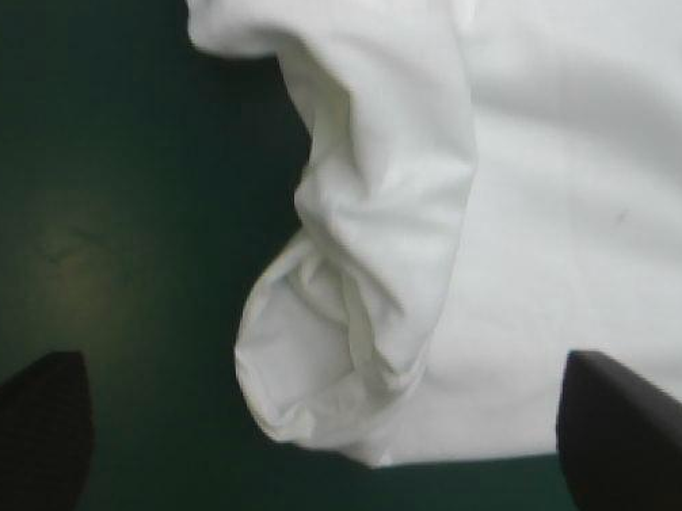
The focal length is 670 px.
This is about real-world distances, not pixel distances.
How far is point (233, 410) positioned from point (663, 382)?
0.164 m

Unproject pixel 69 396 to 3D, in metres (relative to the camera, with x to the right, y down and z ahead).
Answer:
(-0.044, 0.023, 0.110)

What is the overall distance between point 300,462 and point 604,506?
175 millimetres

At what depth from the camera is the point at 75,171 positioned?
25.1cm

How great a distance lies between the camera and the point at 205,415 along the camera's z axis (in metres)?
0.265

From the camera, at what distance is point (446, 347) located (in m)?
0.260

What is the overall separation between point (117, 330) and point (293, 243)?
0.255 ft

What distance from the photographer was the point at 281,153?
0.249 metres

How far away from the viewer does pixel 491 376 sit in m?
0.261

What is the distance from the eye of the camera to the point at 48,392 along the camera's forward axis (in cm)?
10.3

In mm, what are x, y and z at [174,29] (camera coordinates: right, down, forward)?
(-62, -84, 243)

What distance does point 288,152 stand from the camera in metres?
0.249

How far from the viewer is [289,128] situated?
0.813ft

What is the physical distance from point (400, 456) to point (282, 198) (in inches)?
4.33

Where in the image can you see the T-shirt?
(362, 270)
